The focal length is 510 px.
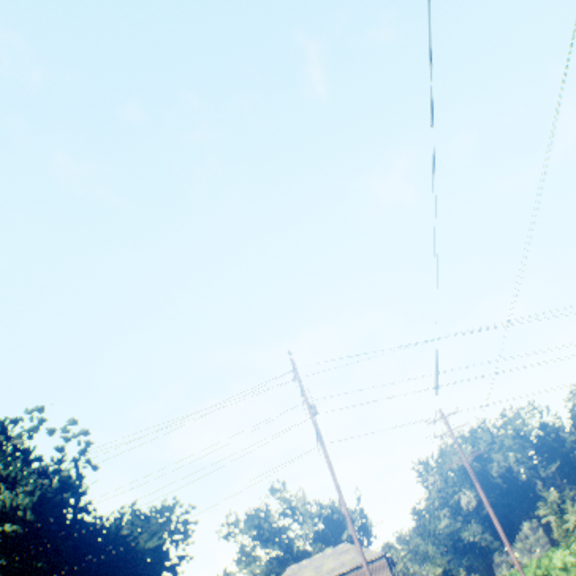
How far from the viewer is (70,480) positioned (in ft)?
179

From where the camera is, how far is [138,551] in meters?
52.7

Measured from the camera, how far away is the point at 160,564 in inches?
2017

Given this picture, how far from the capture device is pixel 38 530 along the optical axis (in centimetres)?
4721

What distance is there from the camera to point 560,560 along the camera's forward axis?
899 inches

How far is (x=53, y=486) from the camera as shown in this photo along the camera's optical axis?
2063 inches

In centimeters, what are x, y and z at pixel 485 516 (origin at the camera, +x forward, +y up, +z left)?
(6952, -3454, -2979)

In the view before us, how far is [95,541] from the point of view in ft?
168

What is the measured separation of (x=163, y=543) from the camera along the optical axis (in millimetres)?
50544

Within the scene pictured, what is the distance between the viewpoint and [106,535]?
163 ft

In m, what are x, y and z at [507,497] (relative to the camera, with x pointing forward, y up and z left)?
(72.35, -33.09, -34.60)
